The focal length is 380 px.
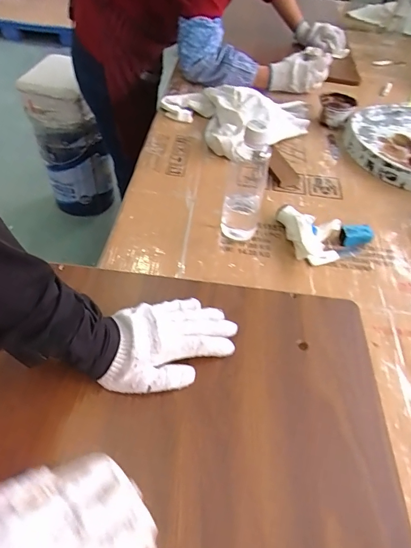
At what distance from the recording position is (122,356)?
0.407 meters

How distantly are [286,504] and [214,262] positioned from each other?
32.3 centimetres

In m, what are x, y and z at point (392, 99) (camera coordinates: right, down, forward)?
(0.452, -0.424, 0.921)

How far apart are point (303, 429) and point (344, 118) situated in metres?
0.654

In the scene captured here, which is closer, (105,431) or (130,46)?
(105,431)

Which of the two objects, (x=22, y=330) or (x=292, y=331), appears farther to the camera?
(x=292, y=331)

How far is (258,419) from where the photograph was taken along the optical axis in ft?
1.322

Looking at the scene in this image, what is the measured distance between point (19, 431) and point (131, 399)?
0.116 metres

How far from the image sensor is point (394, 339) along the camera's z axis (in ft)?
1.649

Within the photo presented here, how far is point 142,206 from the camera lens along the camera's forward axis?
0.645 m

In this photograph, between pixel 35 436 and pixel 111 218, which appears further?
pixel 111 218

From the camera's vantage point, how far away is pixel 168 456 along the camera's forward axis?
1.241 feet

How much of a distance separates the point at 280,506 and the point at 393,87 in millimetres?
956

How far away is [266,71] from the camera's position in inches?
34.66

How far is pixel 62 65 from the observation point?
1192 millimetres

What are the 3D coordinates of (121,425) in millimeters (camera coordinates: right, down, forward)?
(-87, 158, 396)

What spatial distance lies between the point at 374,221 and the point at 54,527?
0.600 m

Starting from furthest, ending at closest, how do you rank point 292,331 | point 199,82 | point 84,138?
point 84,138
point 199,82
point 292,331

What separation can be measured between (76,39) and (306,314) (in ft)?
3.074

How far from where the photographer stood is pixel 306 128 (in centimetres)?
81.3

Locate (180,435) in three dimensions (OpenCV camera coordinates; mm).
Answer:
(-25, 164, 388)

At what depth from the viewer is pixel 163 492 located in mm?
363

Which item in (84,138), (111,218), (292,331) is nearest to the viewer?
(292,331)
